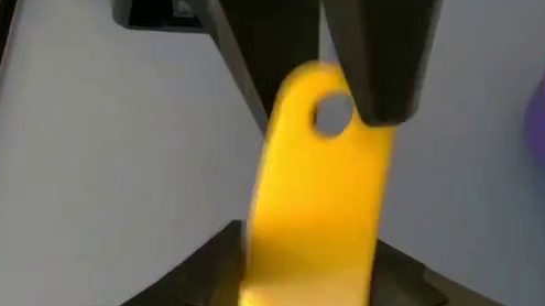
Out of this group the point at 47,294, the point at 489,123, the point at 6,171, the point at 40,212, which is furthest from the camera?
the point at 6,171

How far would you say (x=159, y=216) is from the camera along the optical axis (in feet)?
0.95

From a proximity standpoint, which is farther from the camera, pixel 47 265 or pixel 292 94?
pixel 47 265

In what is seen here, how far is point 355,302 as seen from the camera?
0.08 m

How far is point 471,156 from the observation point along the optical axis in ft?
0.77

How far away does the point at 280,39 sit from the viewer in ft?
0.37

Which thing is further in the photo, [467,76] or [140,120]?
[140,120]

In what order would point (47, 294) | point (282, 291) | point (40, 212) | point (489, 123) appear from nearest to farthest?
point (282, 291) → point (489, 123) → point (47, 294) → point (40, 212)

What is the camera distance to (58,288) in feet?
0.97

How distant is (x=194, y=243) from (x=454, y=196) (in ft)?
0.61

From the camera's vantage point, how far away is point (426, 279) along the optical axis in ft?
0.23

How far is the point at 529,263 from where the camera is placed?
205mm

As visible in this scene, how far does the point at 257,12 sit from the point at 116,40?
1.059ft

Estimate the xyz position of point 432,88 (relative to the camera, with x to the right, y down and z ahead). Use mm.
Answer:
(112, -45, 258)

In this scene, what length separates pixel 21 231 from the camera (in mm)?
331

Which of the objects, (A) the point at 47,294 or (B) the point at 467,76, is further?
(A) the point at 47,294

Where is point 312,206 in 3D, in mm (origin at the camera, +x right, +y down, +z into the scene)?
(9, 13, 85)

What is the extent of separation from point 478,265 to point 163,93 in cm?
28.4

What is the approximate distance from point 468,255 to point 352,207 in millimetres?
173

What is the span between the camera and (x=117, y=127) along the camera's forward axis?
338mm

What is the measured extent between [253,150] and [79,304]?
195 mm

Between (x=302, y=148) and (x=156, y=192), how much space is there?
239mm

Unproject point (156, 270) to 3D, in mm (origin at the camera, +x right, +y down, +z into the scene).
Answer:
(-92, 93, 273)
